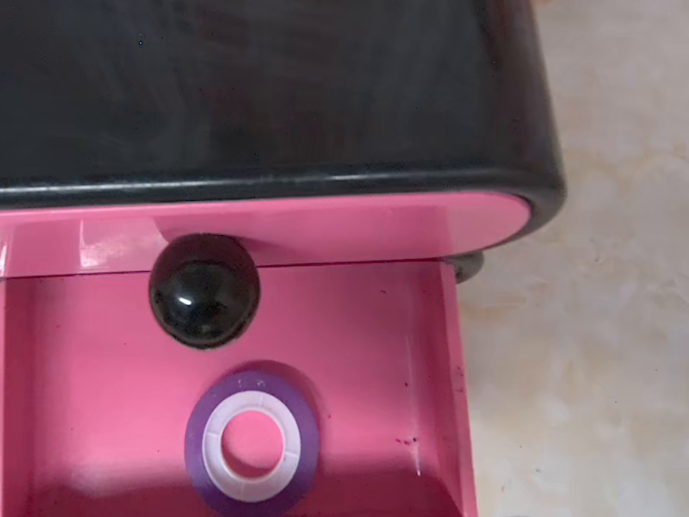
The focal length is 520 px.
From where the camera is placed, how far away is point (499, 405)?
11.93 inches

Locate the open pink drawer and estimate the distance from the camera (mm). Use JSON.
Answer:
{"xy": [92, 426], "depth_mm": 204}

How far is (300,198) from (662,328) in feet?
0.93

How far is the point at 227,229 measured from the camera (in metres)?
0.14

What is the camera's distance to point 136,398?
0.687ft

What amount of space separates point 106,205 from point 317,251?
0.07 m

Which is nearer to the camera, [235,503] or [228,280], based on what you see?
[228,280]

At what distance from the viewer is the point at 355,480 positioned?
21.7 centimetres

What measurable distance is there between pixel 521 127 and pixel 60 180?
0.11 meters

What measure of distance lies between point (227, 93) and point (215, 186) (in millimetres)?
23

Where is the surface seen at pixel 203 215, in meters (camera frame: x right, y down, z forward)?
(-0.036, -0.010, 0.128)

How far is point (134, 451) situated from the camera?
0.678 ft

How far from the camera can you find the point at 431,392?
0.716 feet

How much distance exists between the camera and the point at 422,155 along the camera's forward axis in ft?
0.42

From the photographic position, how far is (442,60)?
139 millimetres

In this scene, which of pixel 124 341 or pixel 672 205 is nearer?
pixel 124 341

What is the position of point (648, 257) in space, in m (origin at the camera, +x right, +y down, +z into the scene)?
(0.178, 0.000, 0.339)

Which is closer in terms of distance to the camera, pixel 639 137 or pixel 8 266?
pixel 8 266
